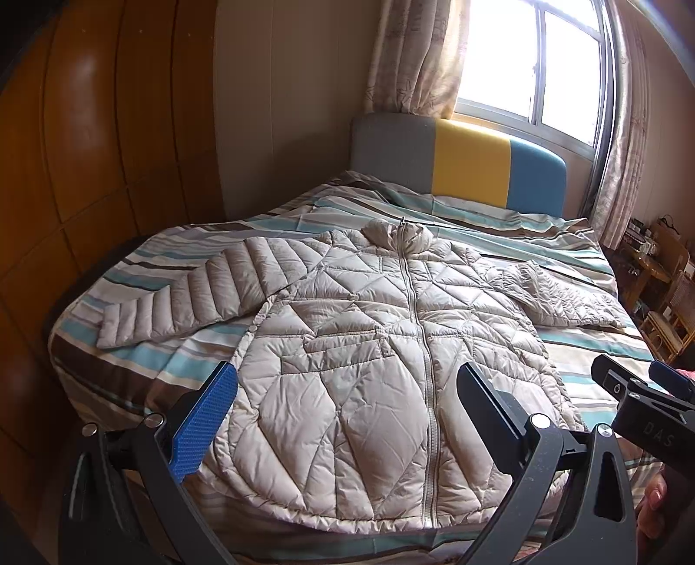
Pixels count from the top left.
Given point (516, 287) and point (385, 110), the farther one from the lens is point (385, 110).
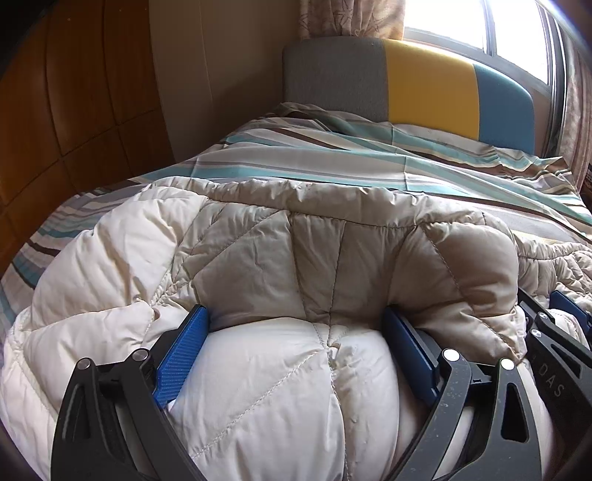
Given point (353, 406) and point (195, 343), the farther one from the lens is point (195, 343).
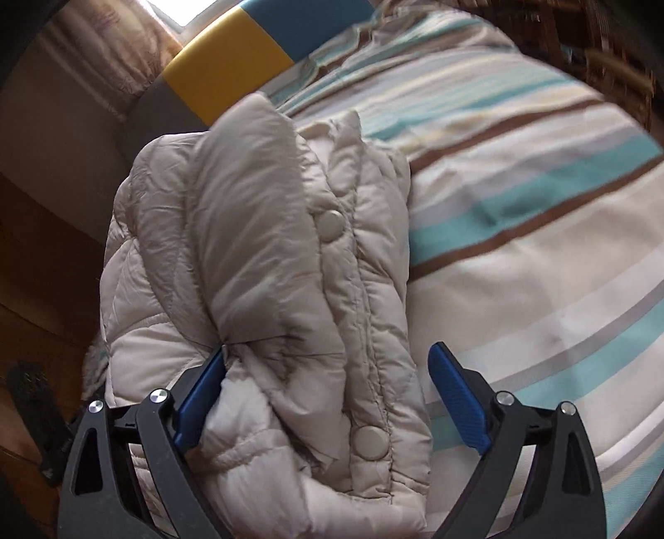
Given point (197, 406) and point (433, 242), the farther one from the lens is point (433, 242).
